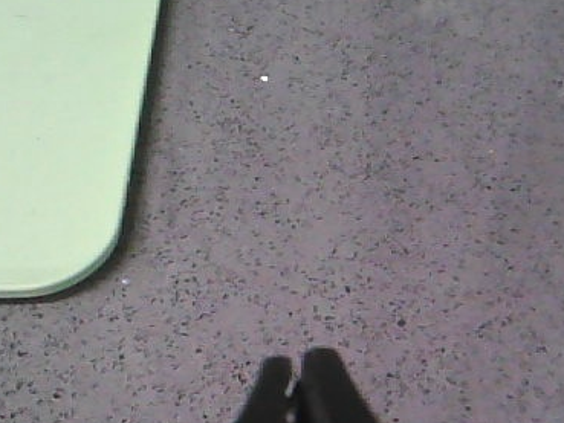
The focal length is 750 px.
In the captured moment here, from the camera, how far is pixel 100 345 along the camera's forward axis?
30.5 centimetres

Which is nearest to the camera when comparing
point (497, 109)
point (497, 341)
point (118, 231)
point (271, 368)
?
point (271, 368)

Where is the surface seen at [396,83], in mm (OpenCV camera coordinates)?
(61, -69, 402)

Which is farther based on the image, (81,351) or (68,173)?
(68,173)

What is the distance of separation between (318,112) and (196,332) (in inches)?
5.51

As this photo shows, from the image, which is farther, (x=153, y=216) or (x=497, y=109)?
(x=497, y=109)

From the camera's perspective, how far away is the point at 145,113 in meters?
0.39

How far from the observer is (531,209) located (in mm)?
342

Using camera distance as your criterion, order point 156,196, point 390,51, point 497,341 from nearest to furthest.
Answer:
1. point 497,341
2. point 156,196
3. point 390,51

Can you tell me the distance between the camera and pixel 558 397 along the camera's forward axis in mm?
284

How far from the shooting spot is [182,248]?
0.34 metres

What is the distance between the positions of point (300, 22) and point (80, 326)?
22.2 cm

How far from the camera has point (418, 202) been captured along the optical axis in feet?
1.14

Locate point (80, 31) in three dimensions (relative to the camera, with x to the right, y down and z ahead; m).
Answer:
(-0.115, -0.103, 0.434)

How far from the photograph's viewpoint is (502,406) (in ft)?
0.93

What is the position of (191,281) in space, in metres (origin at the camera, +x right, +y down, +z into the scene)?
(-0.039, 0.030, 0.323)

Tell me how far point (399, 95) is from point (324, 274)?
12.2 cm

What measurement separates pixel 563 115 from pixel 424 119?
7.0cm

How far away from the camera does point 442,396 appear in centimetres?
28.6

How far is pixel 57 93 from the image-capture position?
39.9 cm

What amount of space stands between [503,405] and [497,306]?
0.04 meters

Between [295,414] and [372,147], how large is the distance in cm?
28.7
